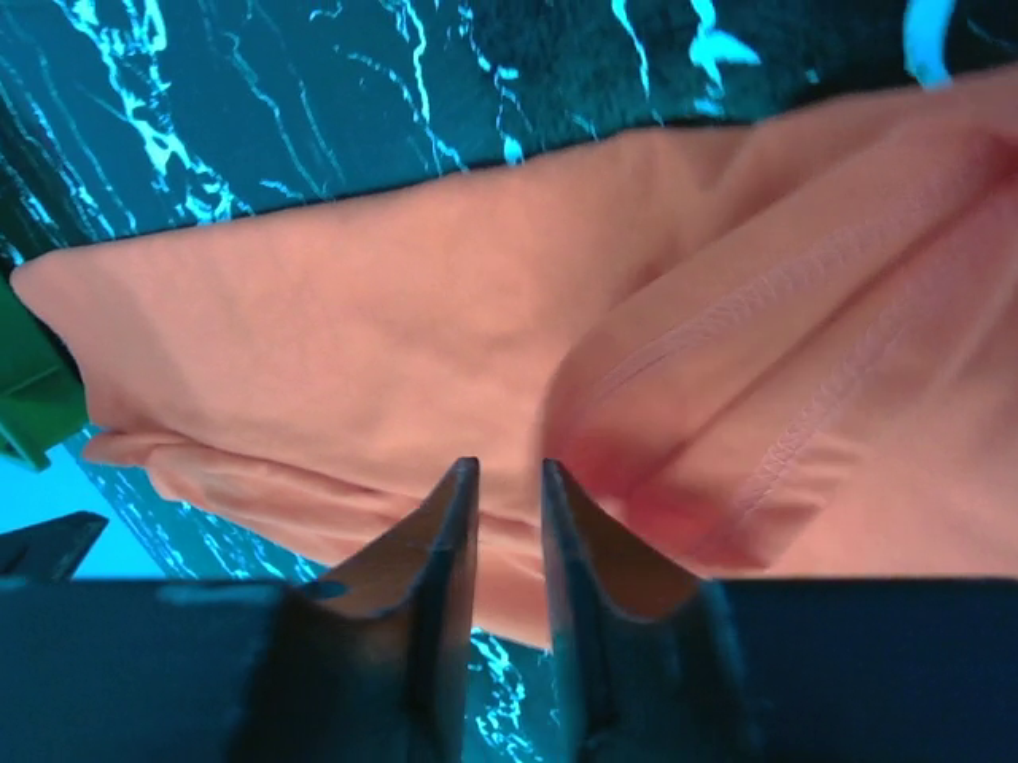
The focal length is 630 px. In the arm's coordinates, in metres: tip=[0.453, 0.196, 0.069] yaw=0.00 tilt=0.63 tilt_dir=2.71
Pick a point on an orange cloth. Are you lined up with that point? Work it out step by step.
Orange cloth: pixel (751, 325)
Going straight down, the gripper lands at: (601, 373)
Offset right in the image ≈ 0.040 m
Offset up in the image ≈ 0.036 m
Image right, in the arm's axes = (cos(yaw), sin(yaw)) = (cos(0.00), sin(0.00)) = (1.000, 0.000)
Image up, in the arm's axes = (-sin(yaw), cos(yaw)) = (0.000, 1.000)
Move = offset right × image right + offset up × image up = 0.040 × (1.000, 0.000) + 0.036 × (0.000, 1.000) = (0.040, 0.036) m
Target = tip + move = (0.453, 0.196) + (0.040, 0.036) = (0.493, 0.232) m
Length of the move = √(0.040² + 0.036²) = 0.054 m
Lined up (within 0.02 m)? 0.054 ≥ 0.02, so no
